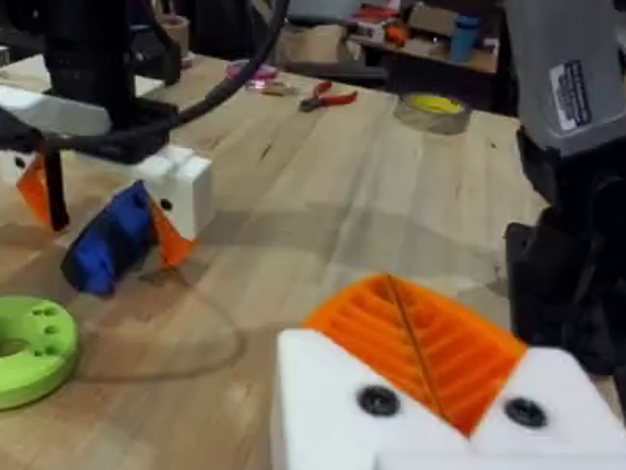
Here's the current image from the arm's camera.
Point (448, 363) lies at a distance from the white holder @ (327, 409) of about 3.8 centimeters.
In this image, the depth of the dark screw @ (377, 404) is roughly 11.3 centimeters.
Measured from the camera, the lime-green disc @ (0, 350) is 35.1 centimeters away.
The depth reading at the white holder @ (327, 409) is 11.0 centimeters.
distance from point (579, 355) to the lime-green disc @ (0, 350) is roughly 41.1 centimeters
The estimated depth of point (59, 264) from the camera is 44.3 centimeters.
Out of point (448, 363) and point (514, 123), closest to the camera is point (448, 363).
